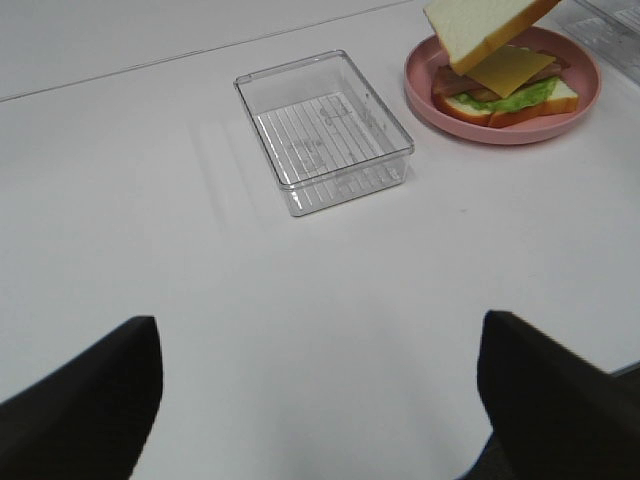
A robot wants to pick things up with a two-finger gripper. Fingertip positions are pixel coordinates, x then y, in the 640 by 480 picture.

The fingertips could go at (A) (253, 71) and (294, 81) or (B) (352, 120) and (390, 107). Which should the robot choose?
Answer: B

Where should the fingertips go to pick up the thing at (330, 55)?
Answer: [[239, 159], [284, 149]]

